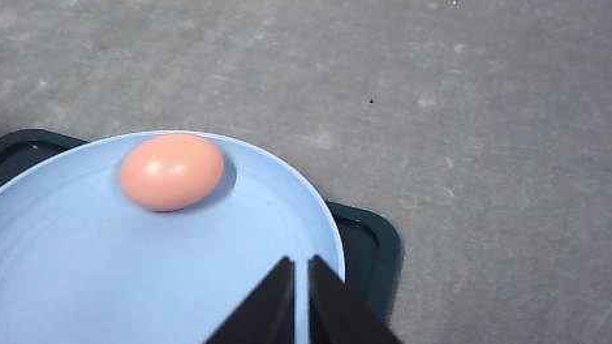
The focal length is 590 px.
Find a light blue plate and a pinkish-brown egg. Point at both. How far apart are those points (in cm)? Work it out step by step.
Light blue plate: pixel (67, 296), depth ≈ 30.1 cm
Pinkish-brown egg: pixel (171, 172), depth ≈ 32.0 cm
Gap in the image plane ≈ 7.8 cm
Depth gap = 32.0 − 30.1 = 1.9 cm
Total distance = √(gap in the image plane² + depth gap²) = √(7.8² + 1.9²) = 8.0 cm
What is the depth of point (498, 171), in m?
0.386
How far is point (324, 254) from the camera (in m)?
0.303
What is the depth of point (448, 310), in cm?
30.9
